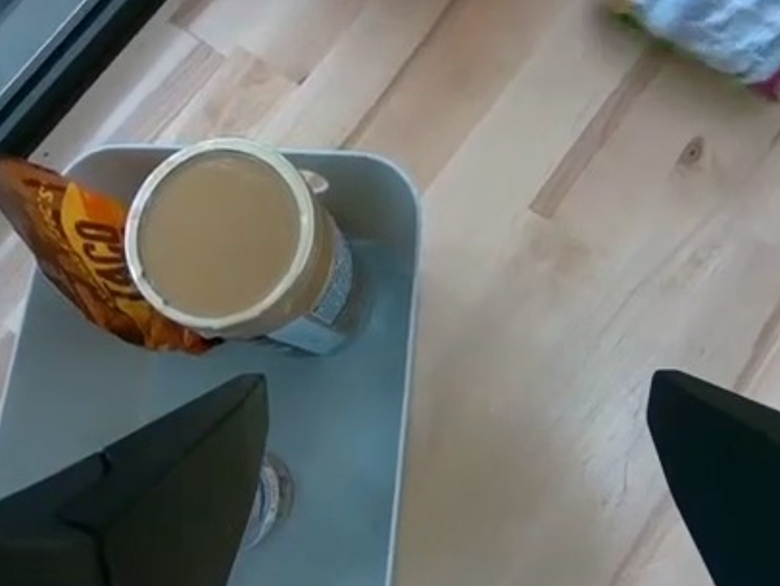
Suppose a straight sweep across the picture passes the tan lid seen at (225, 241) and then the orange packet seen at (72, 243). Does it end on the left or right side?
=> left
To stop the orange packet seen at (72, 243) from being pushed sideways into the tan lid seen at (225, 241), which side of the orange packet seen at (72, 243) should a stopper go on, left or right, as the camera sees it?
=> right
